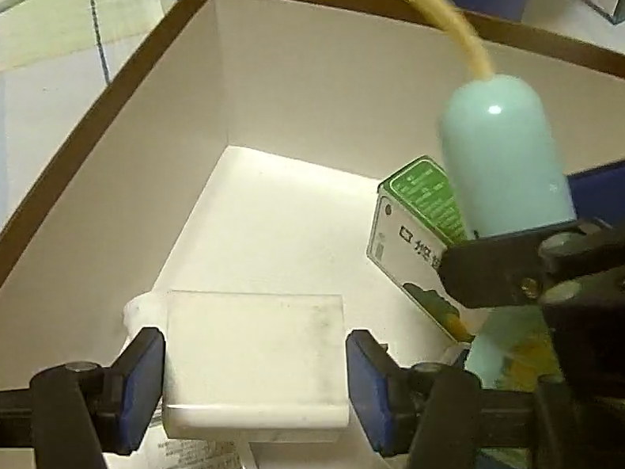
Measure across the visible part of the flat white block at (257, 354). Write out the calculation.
Actual size ≈ 4.0 cm
Opposite edges: (257, 294), (257, 441)
Apparent size = 441 − 294 = 147 px
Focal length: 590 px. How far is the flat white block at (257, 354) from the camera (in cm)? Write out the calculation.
Depth = focal length × actual size ÷ apparent size = 590 × 4.0 ÷ 147 = 16.1 cm
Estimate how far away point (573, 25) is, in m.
0.41
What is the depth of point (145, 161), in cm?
24.1
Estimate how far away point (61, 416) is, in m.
0.08
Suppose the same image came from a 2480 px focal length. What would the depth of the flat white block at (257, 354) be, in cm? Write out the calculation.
Depth = focal length × actual size ÷ apparent size = 2480 × 4.0 ÷ 147 = 67.5 cm
